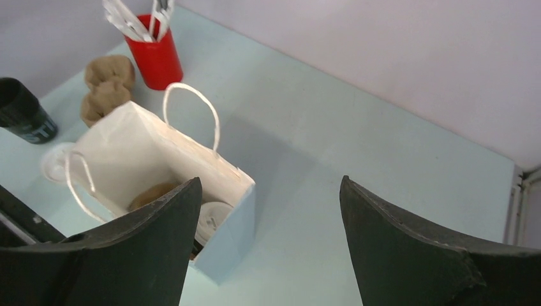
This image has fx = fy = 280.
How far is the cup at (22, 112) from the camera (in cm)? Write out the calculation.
Real size ≈ 8.1 cm
Edges: (6, 129), (36, 98)
Size in pixels = √((36 - 6)² + (129 - 98)²) = 43 px
Depth = focal length × real size / size in pixels = 280 × 8.1 / 43 = 52.7 cm
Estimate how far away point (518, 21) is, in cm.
48.9
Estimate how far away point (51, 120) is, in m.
0.62
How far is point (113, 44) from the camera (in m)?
0.86
